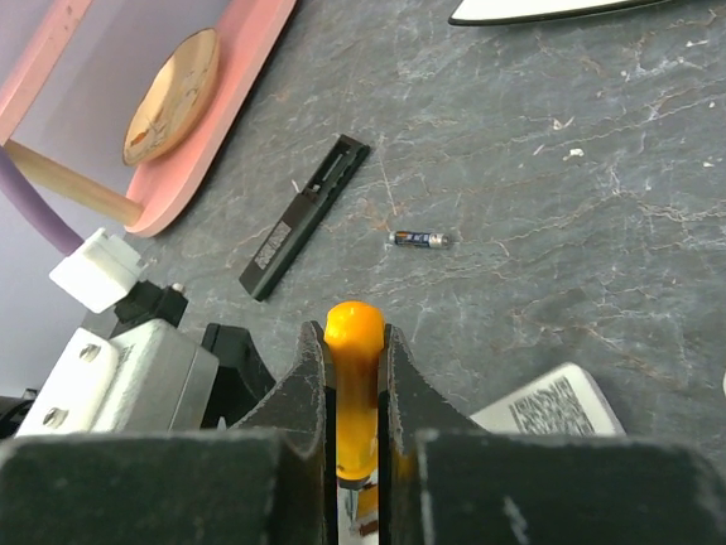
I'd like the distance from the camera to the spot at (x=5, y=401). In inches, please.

That's 8.0 in.

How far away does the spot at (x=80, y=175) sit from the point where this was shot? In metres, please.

Approximately 0.540 m.

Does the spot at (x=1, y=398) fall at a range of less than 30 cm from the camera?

yes

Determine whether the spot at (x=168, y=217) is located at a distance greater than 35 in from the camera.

no

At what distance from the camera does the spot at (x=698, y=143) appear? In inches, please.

That's 9.0 in.

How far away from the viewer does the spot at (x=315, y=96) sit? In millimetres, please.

Somewhere near 484 mm.

